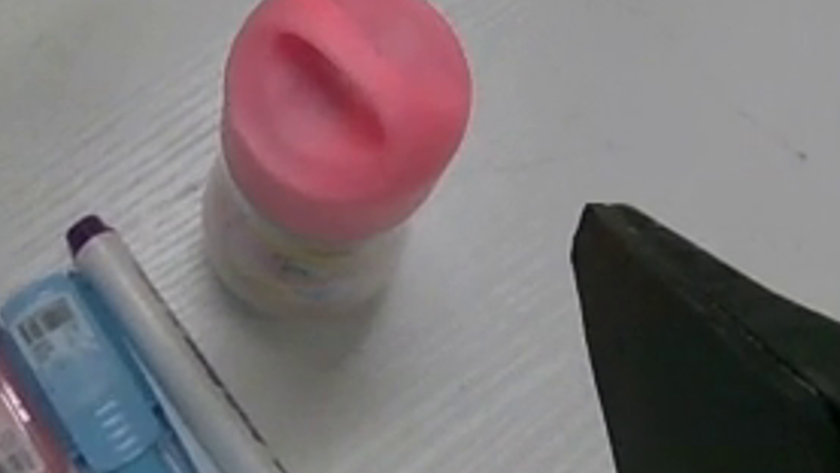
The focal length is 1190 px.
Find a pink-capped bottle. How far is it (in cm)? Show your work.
Position in the image: (347, 80)
Opposite edges: (222, 127), (446, 164)
Size in pixels = √((446 - 222)² + (164 - 127)²) = 227 px
True size ≈ 3.7 cm
Distance from the camera = focal length × true size / size in pixels = 1190 × 3.7 / 227 = 19.4 cm
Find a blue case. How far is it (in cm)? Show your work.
Position in the image: (77, 371)
Opposite edges: (80, 468), (165, 415)
Size in pixels = √((165 - 80)² + (468 - 415)²) = 100 px
True size ≈ 2.3 cm
Distance from the camera = focal length × true size / size in pixels = 1190 × 2.3 / 100 = 27.4 cm
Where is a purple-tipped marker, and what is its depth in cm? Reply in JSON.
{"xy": [159, 338], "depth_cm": 28.8}
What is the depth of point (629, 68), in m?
0.335
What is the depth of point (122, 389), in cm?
27.9
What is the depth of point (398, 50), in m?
0.192
